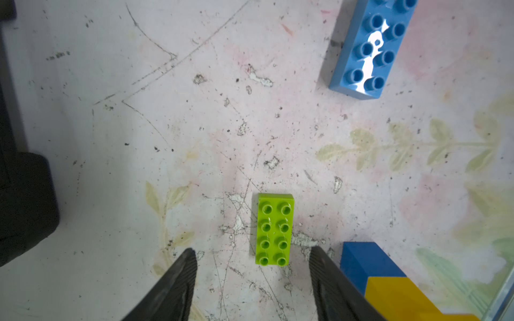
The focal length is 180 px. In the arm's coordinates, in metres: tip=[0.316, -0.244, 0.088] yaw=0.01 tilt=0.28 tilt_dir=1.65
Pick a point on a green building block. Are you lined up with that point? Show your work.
Green building block: at (275, 204)
Where the gripper would land: (255, 199)
Gap right in the picture ≈ 0.018 m
Gap up in the picture ≈ -0.001 m
Picture right, in the arm's axes = (cos(yaw), sin(yaw)) = (cos(0.01), sin(0.01)) = (1.000, 0.010)
Picture up, in the arm's axes = (-sin(yaw), cos(yaw)) = (-0.010, 1.000)
Move = gap right × picture right + gap up × picture up = 0.018 × (1.000, 0.010) + (-0.001) × (-0.010, 1.000) = (0.018, -0.001) m
New position = tip + move = (0.316, -0.244) + (0.018, -0.001) = (0.334, -0.245) m
Length of the move = √(0.018² + (-0.001)²) = 0.018 m
Lined up (within 0.02 m)? 0.018 < 0.02, so yes
